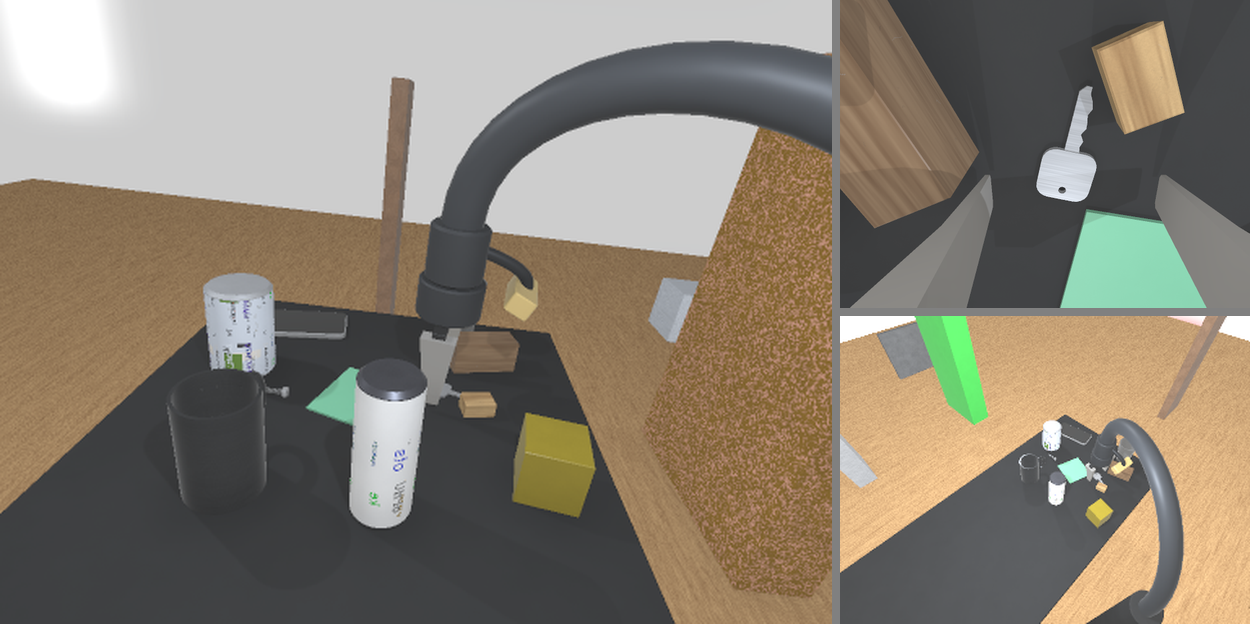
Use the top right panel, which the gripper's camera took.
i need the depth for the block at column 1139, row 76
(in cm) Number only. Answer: 10.3
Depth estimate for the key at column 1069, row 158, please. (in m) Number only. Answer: 0.135
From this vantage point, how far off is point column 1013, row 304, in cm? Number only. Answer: 18.5
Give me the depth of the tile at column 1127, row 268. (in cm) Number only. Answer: 16.4
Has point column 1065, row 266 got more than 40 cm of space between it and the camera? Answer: no
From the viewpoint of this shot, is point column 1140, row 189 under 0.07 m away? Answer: no
